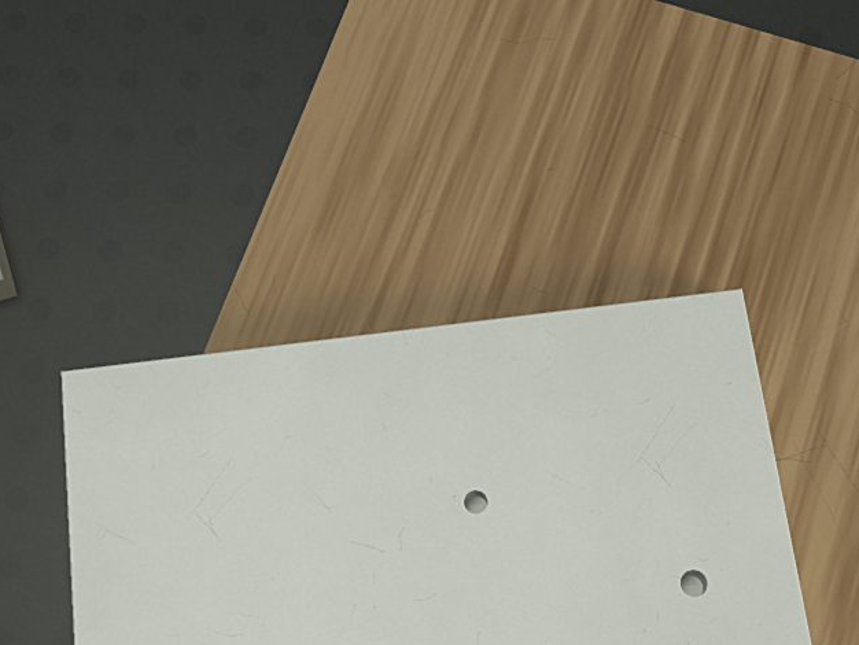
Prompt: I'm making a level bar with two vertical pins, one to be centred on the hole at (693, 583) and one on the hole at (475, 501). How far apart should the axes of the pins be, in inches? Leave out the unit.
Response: 2.6

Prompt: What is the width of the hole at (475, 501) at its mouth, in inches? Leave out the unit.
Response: 0.3

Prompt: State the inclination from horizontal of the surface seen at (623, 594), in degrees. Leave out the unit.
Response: 0

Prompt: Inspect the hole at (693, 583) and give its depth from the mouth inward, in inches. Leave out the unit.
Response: 0.4

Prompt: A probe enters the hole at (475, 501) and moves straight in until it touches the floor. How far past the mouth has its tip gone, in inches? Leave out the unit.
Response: 0.3

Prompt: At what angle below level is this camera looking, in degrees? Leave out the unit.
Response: 72

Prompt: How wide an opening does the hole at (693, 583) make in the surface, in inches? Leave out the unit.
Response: 0.3

